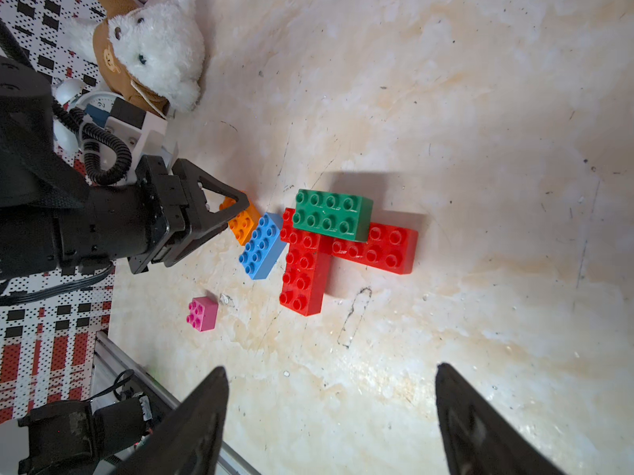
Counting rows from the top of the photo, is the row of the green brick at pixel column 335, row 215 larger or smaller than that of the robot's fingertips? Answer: smaller
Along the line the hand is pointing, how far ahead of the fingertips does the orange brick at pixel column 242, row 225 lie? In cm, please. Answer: 21.2 cm
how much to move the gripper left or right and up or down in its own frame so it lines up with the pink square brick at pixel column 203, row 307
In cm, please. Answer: left 15.7 cm, down 14.1 cm
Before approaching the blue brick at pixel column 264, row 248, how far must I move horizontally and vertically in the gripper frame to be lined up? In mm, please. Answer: left 65 mm, down 46 mm
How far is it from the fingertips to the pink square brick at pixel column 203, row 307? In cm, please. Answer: 29.1 cm
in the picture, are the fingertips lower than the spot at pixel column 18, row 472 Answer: no
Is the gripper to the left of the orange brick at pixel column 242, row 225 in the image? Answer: no
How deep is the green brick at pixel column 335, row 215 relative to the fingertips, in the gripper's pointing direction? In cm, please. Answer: 12.8 cm
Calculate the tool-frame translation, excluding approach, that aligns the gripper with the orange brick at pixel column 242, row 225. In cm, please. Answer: left 9.6 cm, down 3.9 cm
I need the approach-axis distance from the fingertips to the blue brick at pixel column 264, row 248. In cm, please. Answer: 17.5 cm
